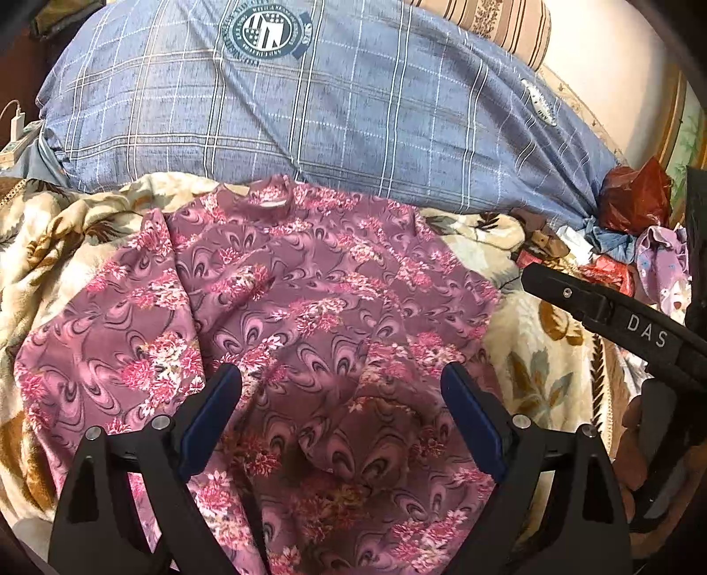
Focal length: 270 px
Q: What distance is the surface at (x=370, y=176) from the camera at?
1. 11 inches
2. 24 inches
3. 36 inches
4. 16 inches
A: 4
Q: What's the camera depth reading for the surface at (x=138, y=343)?
1. 14 inches
2. 9 inches
3. 22 inches
4. 6 inches
A: 4
Q: In terms of depth, which comes first from the camera: the surface at (x=283, y=213) or the surface at (x=206, y=359)?
1. the surface at (x=206, y=359)
2. the surface at (x=283, y=213)
A: 1
Q: What is the direct line distance between the surface at (x=370, y=176) and the surface at (x=381, y=508)?
1. 17 inches
2. 8 inches
A: 1
Q: Guess how far the surface at (x=278, y=250) is from the lens.
1. 7 inches
2. 11 inches
A: 2
Q: camera to the surface at (x=381, y=508) distance pls
[inches] Roughly is fine.
A: 6 inches
Q: How much distance lies between the surface at (x=319, y=171) and the surface at (x=206, y=359), point to point?
1. 13 inches
2. 7 inches
A: 1
Q: how far away is the surface at (x=319, y=171) from the camera in this shot
1. 5 inches
2. 11 inches
3. 7 inches
4. 16 inches
A: 4
